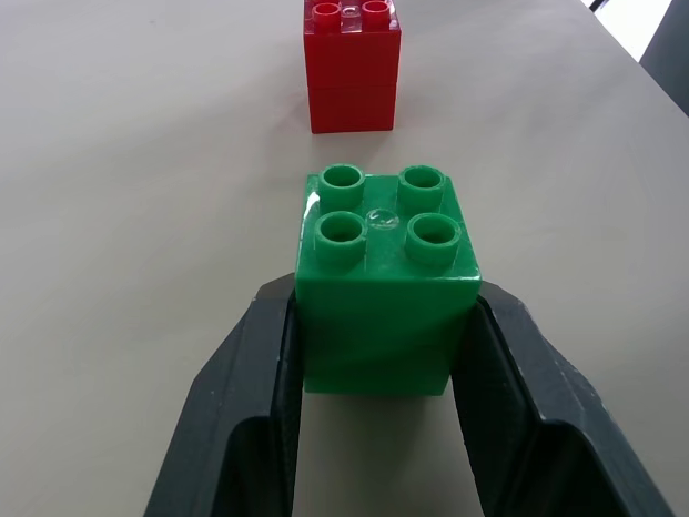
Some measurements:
**Question:** Could you estimate how far point x=350, y=140 is from the camera? Round it.
**Answer:** 17 cm

**Question:** Could you estimate how far point x=324, y=153 is from the camera? Round it.
**Answer:** 17 cm

**Question:** Could you estimate how far point x=385, y=210 is from the camera? Round it.
**Answer:** 9 cm

**Question:** Could you estimate how far point x=476, y=310 is from the camera? Round it.
**Answer:** 7 cm

**Question:** Could you estimate how far point x=316, y=337 is from the camera? Round it.
**Answer:** 8 cm

